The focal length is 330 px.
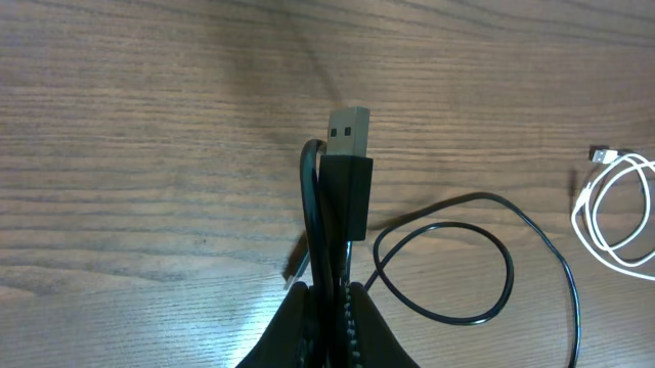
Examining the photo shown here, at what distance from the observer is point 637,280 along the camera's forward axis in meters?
0.356

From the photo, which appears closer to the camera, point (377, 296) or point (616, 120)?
point (377, 296)

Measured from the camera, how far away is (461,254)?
0.303 meters

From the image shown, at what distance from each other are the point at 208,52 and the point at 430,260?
249 millimetres

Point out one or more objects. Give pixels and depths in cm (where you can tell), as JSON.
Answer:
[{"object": "USB plug", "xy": [348, 161], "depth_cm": 8.9}, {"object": "white cable", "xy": [617, 217]}]

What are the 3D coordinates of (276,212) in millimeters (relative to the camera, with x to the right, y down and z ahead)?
(-42, 22, 262)

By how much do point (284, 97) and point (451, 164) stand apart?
15.7cm

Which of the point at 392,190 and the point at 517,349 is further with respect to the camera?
the point at 517,349

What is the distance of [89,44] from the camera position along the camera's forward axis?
227mm

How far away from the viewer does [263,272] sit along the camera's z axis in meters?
0.261

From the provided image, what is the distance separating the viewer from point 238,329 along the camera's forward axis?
0.259 m

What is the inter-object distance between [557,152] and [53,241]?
43.1 cm

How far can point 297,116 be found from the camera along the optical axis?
0.262 metres

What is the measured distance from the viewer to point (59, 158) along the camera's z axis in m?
0.225

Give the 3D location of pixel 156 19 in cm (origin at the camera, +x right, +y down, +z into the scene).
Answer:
(-12.4, -11.8, 23.6)

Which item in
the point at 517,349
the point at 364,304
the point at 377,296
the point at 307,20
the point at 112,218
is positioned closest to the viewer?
the point at 364,304

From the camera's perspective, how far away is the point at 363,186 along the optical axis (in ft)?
0.301

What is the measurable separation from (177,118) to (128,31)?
68 mm
